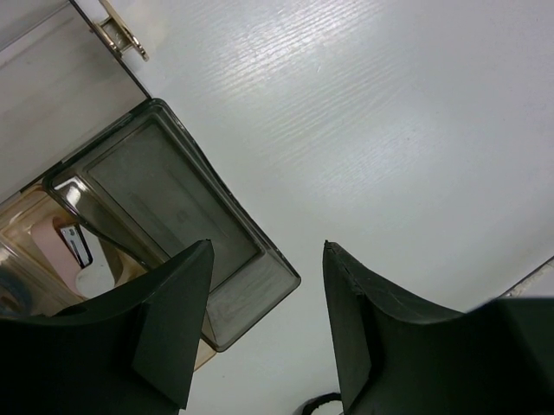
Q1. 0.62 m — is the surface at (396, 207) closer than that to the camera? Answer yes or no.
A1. yes

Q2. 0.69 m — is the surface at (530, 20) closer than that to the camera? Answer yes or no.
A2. yes

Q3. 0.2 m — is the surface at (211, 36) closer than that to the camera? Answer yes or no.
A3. no

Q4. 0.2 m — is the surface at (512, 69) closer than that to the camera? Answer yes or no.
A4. no

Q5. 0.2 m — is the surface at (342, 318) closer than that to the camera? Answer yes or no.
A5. yes

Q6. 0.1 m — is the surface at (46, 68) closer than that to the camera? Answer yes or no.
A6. no

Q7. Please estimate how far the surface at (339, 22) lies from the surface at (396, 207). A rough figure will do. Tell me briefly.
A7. Roughly 0.18 m in a straight line.

